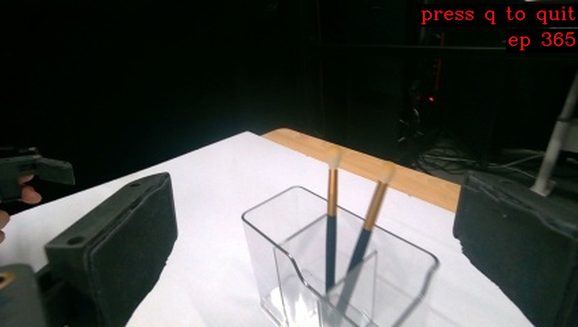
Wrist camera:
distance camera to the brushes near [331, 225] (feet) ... 0.7
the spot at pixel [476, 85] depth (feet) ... 5.1
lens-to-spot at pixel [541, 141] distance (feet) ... 5.5
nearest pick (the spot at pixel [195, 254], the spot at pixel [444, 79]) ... spot at pixel [195, 254]
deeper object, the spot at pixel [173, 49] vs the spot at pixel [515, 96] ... spot at pixel [515, 96]
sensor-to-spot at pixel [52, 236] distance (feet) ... 1.3
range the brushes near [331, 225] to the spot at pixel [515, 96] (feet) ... 6.4
